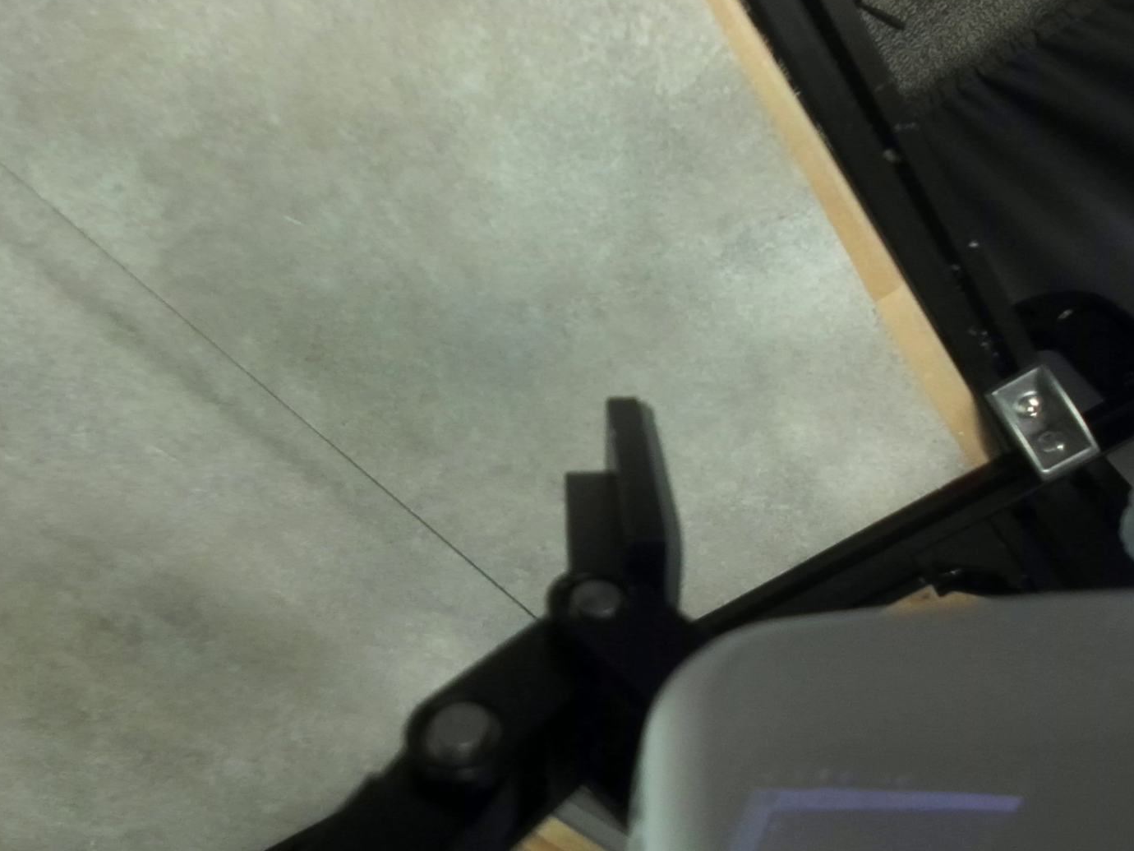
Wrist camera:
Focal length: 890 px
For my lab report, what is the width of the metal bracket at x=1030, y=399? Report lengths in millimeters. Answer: roughly 20 mm
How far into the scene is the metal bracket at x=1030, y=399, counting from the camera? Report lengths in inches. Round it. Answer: roughly 11 in
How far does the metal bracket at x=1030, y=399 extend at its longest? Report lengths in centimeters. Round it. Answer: roughly 3 cm
